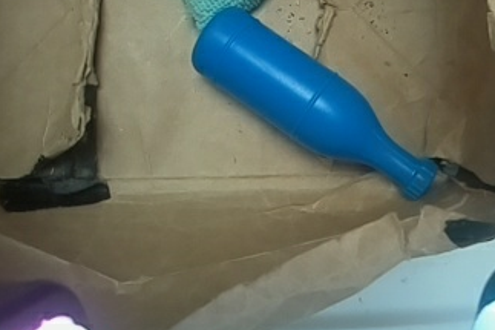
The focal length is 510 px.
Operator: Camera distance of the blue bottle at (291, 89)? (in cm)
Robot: 20.7
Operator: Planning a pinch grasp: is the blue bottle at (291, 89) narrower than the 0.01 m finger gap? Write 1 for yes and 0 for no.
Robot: 0
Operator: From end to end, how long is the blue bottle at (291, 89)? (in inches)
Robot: 4.5
